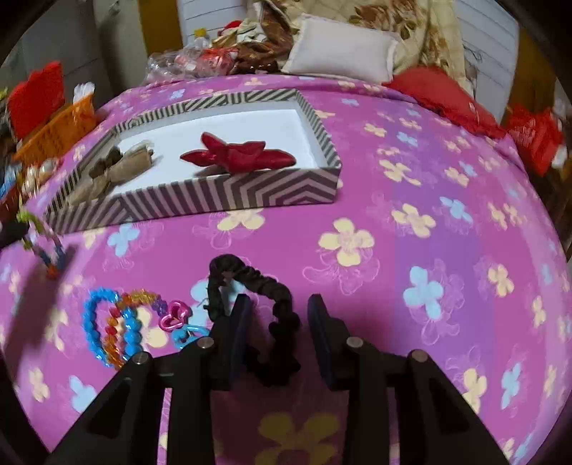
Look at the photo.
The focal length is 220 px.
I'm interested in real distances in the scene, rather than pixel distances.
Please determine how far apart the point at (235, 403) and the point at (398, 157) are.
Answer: 0.291 metres.
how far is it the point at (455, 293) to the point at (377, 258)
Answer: 0.074 metres.
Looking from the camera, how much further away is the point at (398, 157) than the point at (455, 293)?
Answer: 0.102 metres.
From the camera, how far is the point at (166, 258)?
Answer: 0.151 metres.
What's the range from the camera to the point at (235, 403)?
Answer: 0.095 metres.
